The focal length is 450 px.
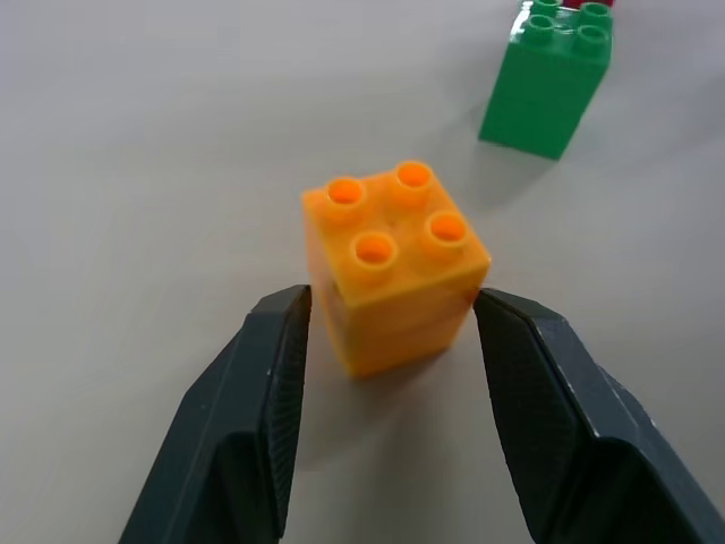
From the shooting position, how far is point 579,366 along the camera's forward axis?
2.57 inches

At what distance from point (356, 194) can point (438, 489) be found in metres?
0.06

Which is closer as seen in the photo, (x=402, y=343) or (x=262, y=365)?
(x=262, y=365)

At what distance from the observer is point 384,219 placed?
94 millimetres

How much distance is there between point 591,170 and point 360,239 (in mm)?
106

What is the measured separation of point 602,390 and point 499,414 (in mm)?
29

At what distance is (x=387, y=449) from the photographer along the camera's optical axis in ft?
0.31

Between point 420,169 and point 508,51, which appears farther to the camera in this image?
point 508,51

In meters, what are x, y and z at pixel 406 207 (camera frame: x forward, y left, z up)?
(0.095, -0.009, 0.014)

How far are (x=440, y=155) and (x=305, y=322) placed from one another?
0.09 m

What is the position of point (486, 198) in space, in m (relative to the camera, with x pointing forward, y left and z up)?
(0.144, -0.040, 0.024)

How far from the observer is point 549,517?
6.5cm

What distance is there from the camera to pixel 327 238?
0.09 meters

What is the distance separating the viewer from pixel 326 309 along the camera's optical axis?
0.356 ft

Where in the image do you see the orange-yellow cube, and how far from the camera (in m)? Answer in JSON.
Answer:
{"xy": [394, 262], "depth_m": 0.083}

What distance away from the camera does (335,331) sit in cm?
10.5

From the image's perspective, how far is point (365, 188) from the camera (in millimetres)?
93

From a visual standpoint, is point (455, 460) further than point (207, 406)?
Yes
